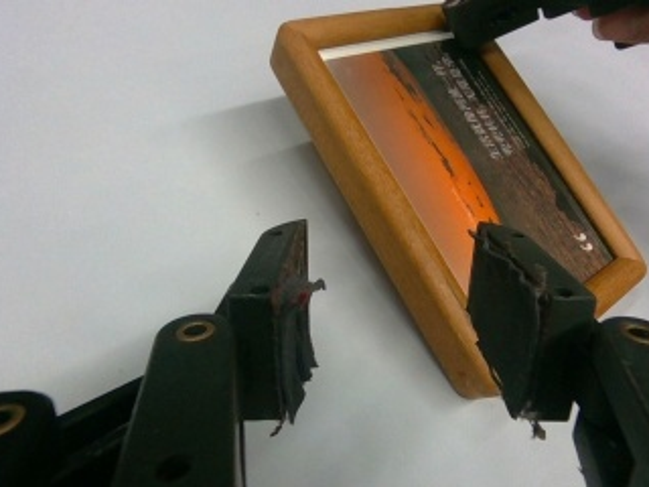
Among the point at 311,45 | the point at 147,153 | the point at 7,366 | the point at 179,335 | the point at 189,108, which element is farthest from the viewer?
the point at 189,108

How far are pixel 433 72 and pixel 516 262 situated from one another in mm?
154

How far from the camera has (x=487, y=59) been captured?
224 millimetres

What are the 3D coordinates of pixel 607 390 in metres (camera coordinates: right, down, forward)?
(0.042, 0.022, 0.063)

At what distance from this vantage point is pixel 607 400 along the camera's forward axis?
0.065 meters

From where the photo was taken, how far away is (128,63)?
0.247 meters

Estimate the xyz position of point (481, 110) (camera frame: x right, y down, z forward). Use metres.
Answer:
(0.077, -0.065, 0.210)

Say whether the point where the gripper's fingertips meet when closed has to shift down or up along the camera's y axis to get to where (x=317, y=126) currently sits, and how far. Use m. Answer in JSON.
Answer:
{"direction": "up", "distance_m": 0.055}

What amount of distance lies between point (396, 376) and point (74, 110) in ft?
0.640

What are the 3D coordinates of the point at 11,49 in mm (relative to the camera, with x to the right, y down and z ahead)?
(-162, -100, 236)

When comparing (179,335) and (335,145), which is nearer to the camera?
(179,335)

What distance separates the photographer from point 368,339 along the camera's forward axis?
6.89 inches

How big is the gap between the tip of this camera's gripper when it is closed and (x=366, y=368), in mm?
68

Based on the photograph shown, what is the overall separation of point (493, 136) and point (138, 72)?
191 mm

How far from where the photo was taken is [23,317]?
6.22 inches

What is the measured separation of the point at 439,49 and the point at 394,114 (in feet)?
0.186

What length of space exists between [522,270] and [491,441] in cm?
10.7

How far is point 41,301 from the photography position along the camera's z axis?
0.162 metres

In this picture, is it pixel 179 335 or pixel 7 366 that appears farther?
pixel 7 366

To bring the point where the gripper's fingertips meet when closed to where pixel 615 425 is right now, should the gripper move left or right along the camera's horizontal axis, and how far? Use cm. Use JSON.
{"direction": "right", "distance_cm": 2.7}

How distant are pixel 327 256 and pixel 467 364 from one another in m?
0.074

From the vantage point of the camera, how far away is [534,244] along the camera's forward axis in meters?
0.089

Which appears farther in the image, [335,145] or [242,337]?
[335,145]

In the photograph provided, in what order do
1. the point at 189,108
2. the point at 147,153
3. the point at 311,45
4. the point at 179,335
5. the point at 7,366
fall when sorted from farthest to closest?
1. the point at 189,108
2. the point at 147,153
3. the point at 311,45
4. the point at 7,366
5. the point at 179,335

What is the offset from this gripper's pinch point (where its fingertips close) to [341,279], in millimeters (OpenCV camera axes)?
(-9, 8, 77)

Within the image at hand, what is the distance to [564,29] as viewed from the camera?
392 mm

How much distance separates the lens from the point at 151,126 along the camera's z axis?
222mm
